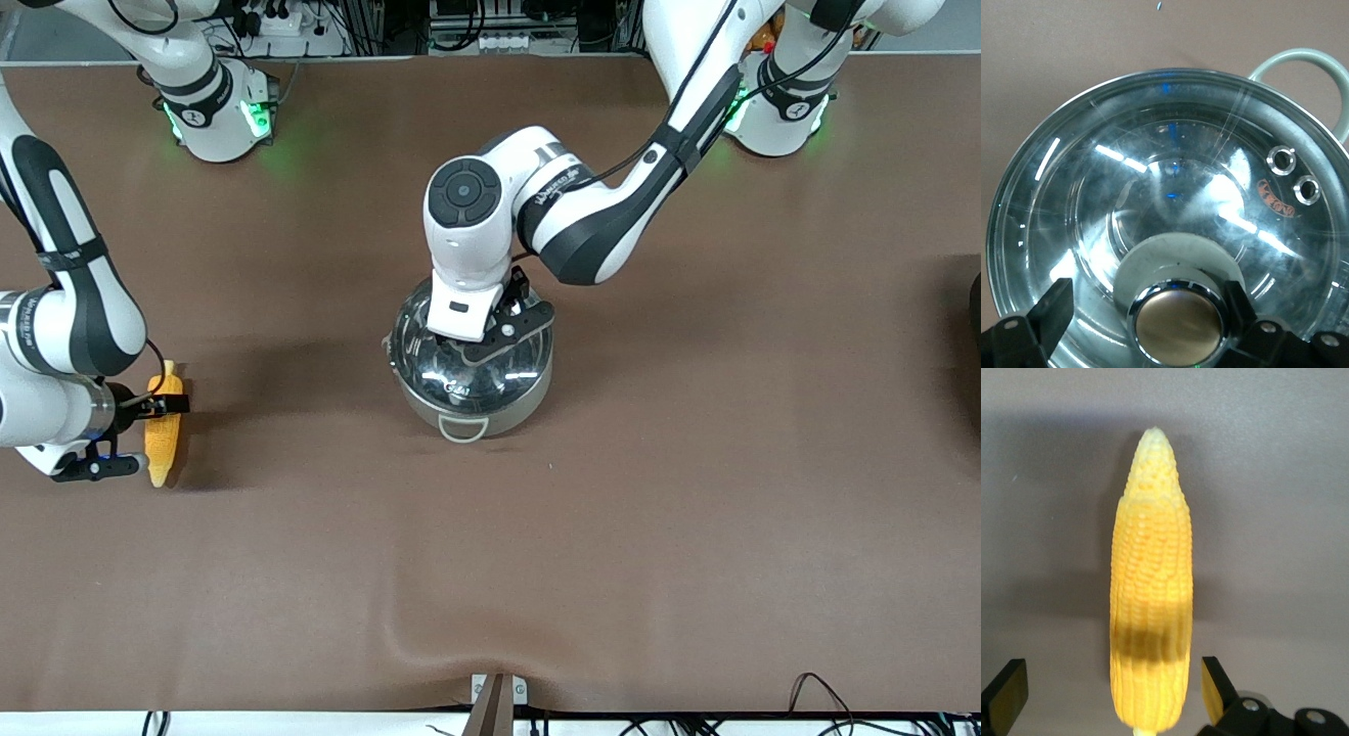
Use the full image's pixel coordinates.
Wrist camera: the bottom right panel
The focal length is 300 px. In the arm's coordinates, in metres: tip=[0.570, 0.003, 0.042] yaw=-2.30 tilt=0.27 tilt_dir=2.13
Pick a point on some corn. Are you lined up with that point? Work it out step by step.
Corn: pixel (1153, 597)
Where the gripper would land: (1116, 654)
Gap right in the image ≈ 0.020 m
Gap up in the image ≈ 0.039 m
Image right, in the arm's axes = (cos(yaw), sin(yaw)) = (cos(-2.30), sin(-2.30)) = (-0.666, -0.746)
Image up, in the arm's axes = (-sin(yaw), cos(yaw)) = (0.746, -0.666)
Move = gap right · image right + gap up · image up = 0.020 · (-0.666, -0.746) + 0.039 · (0.746, -0.666) = (0.016, -0.041) m
New position = tip + move = (0.570, 0.003) + (0.016, -0.041) = (0.586, -0.038) m
Distance to move = √(0.016² + (-0.041)²) = 0.044 m
Lined up (within 0.02 m)? 0.044 ≥ 0.02, so no
